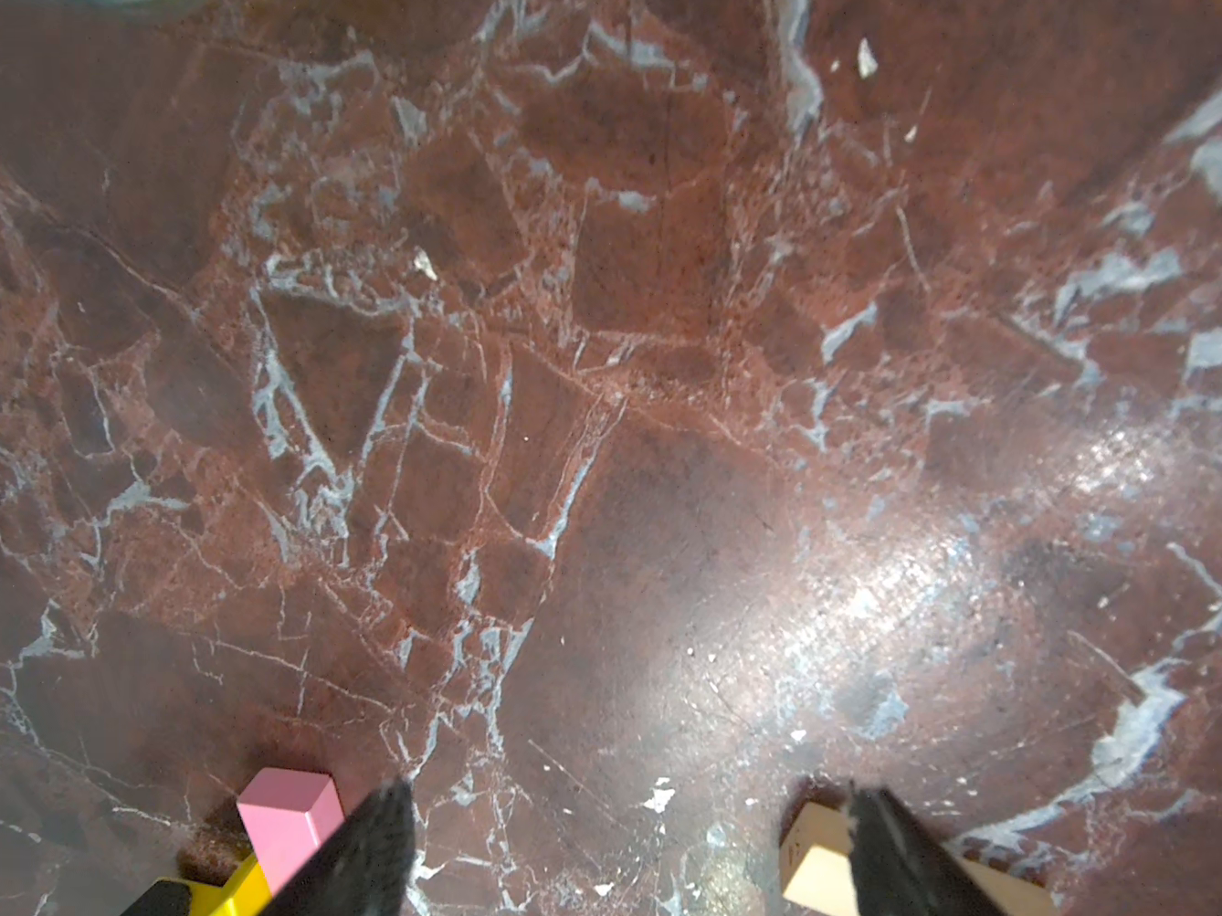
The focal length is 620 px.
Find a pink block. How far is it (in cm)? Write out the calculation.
Position in the image: (289, 805)
Edge pixels: (254, 849), (320, 774)
Apparent span = sqrt((320 - 254)**2 + (849 - 774)**2) = 100 px
True span ~ 3.6 cm
Distance from the camera = focal length * true span / apparent span = 620 * 3.6 / 100 = 22.3 cm
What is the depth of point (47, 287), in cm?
17.6
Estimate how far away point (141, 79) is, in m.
0.149
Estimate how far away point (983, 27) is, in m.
0.117
